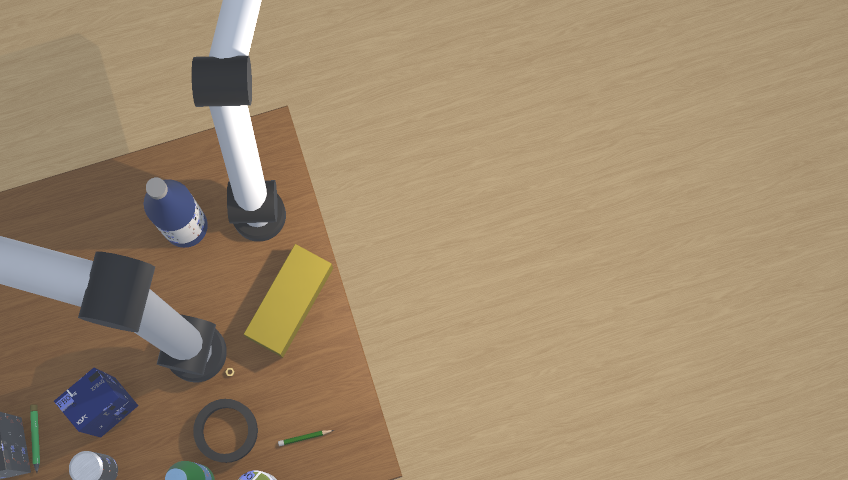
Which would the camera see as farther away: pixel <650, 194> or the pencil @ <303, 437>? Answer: pixel <650, 194>
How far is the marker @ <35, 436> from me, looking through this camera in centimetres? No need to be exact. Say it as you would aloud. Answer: two hundred fifty centimetres
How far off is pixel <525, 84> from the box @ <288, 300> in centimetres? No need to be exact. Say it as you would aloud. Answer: one hundred four centimetres
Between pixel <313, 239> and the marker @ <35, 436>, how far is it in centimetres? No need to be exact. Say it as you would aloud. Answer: fifty-six centimetres
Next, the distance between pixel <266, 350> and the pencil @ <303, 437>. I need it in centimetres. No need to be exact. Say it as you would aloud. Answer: sixteen centimetres
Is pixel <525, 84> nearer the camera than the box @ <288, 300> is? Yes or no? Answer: no
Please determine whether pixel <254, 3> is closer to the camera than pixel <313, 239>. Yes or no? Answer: yes
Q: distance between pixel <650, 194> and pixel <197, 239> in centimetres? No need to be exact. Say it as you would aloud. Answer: one hundred fourteen centimetres
